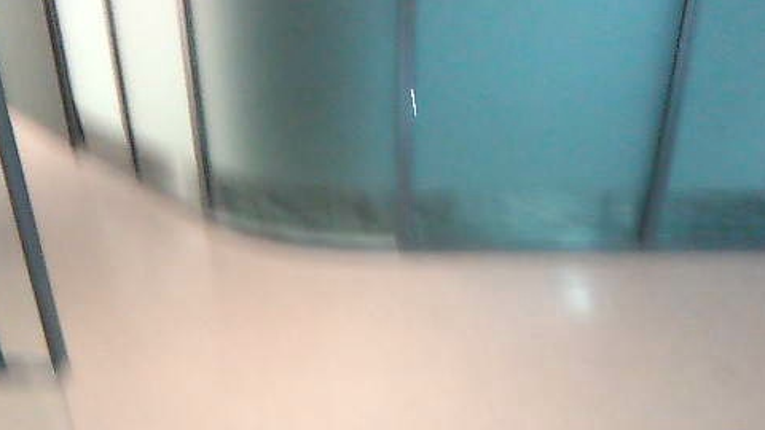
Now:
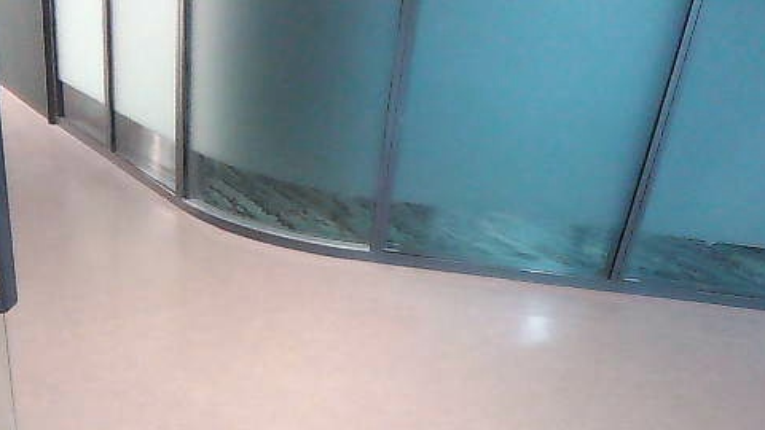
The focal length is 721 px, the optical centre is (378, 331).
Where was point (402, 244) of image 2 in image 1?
[427, 230]
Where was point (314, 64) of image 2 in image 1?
[320, 64]
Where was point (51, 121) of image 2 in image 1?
[72, 149]
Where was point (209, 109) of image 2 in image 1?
[223, 120]
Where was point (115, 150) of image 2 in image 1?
[138, 171]
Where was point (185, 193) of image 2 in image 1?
[210, 205]
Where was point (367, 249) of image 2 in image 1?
[393, 240]
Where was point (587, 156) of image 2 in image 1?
[605, 120]
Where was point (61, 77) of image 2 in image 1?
[76, 104]
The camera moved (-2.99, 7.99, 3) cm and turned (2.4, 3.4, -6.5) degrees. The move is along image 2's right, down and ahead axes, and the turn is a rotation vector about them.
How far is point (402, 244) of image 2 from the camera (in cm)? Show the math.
Match in image 1: (427, 230)
Lens distortion: small
Without the rotation = (427, 230) rotated by (-2.4, -3.4, 6.5) degrees = (393, 265)
Shift in y = 265 - 244 = 21 px
Pixels from centre = 265 - 331 = -66 px
Depth = (focal length × move down - pixels from centre × move ahead) / shift = (721 × 7.99 - (-66) × 3) / 21 = (5760.79 - (-198)) / 21 = 5958.79 / 21 = 283.8 cm
